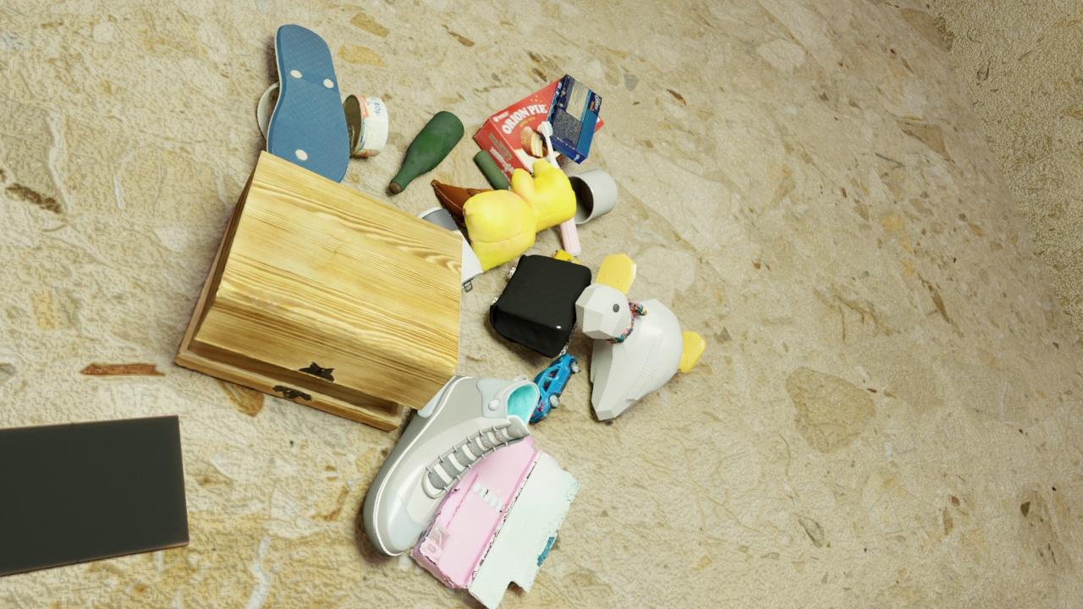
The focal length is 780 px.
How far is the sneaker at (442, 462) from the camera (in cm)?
93.5
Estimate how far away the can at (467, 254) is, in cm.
111.5
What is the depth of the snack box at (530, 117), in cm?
133.0
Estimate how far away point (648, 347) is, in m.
1.093
